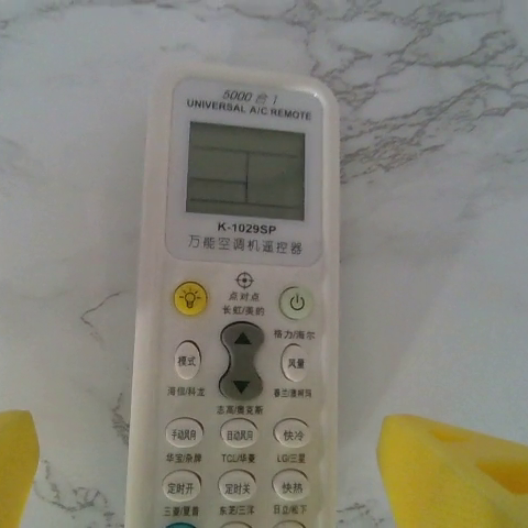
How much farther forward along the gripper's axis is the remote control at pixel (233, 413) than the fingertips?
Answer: 0.007 m
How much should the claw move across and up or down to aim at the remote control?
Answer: 0.006 m to the right; 0.000 m up
